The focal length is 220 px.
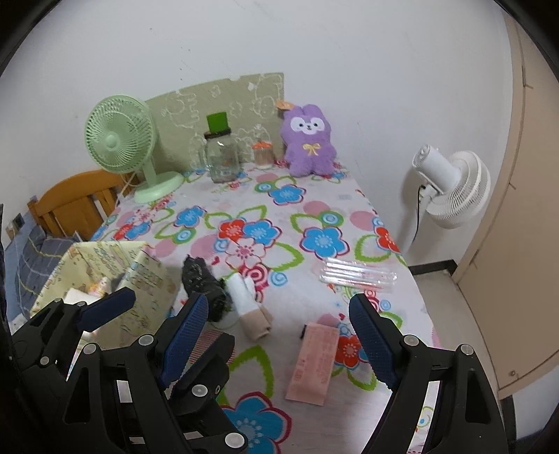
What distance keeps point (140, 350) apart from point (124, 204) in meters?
0.66

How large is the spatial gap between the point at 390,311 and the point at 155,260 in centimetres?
30.4

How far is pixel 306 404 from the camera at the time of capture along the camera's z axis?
0.552ft

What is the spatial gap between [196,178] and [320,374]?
0.60 m

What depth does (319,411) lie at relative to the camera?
0.16 meters

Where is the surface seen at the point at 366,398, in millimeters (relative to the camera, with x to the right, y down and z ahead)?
(92, 164, 163)

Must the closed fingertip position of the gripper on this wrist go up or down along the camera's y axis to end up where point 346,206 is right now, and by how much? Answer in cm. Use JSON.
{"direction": "up", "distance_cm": 10.4}

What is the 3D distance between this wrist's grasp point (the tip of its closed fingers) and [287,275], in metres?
0.17

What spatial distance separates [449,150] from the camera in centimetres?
60.1

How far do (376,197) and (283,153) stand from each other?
1.290 ft

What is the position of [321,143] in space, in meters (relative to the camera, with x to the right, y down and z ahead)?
(0.112, -0.247, 0.507)

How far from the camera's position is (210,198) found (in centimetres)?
49.4

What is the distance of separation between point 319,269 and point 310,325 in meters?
0.09

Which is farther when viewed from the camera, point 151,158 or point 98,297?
point 151,158

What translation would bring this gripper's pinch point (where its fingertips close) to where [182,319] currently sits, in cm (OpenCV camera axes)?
(-4.5, 0.0, -4.2)

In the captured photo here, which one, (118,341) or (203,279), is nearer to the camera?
(118,341)

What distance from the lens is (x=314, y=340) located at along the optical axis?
21.7 centimetres

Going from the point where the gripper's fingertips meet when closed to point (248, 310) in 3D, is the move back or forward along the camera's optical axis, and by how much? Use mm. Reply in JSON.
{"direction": "forward", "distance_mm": 115}

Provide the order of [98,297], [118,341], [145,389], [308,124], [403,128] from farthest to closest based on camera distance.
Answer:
[403,128]
[308,124]
[98,297]
[118,341]
[145,389]

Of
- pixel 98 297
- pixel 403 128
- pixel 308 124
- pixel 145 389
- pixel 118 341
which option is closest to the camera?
pixel 145 389

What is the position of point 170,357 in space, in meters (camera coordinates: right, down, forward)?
(-0.041, 0.045, 0.066)

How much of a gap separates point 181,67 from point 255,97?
258 millimetres

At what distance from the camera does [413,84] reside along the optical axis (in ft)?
1.52

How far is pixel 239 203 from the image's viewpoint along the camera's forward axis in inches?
18.19

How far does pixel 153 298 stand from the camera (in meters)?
0.23

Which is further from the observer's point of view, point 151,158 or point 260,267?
point 151,158

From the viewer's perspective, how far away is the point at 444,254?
1001 mm
